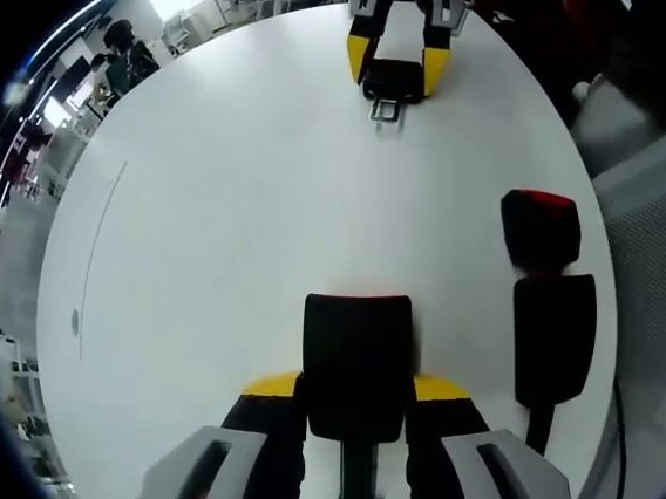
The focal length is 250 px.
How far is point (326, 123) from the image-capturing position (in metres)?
0.180

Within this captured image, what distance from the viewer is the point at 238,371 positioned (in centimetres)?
13.2

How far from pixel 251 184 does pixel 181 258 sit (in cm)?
7.9

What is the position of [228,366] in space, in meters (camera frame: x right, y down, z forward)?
(-0.067, 0.072, 0.134)

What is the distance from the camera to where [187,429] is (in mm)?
124

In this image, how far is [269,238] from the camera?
155 millimetres

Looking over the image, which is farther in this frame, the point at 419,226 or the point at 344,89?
the point at 344,89

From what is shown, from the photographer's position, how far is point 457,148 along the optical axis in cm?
15.2

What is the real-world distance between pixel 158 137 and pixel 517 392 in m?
0.423

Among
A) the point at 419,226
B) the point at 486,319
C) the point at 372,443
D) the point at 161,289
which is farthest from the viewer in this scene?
the point at 161,289

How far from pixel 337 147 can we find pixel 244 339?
0.471 ft

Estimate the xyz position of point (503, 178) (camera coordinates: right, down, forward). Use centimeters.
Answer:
(11.7, -5.1, 13.8)

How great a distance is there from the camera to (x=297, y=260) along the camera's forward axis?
14.7cm

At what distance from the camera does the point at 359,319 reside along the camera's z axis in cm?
9.9

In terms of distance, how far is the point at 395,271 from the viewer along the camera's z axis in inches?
5.26

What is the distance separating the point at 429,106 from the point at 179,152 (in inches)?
9.63

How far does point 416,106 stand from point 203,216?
0.628 feet

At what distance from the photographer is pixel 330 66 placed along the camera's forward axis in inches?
8.33

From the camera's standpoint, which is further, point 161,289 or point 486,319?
point 161,289

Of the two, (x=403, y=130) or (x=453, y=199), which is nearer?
(x=453, y=199)

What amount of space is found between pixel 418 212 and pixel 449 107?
11.0cm

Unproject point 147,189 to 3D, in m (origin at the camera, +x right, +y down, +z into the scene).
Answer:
(-0.202, -0.065, 0.208)

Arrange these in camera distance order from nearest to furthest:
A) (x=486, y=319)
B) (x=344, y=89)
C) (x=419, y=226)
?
(x=486, y=319), (x=419, y=226), (x=344, y=89)
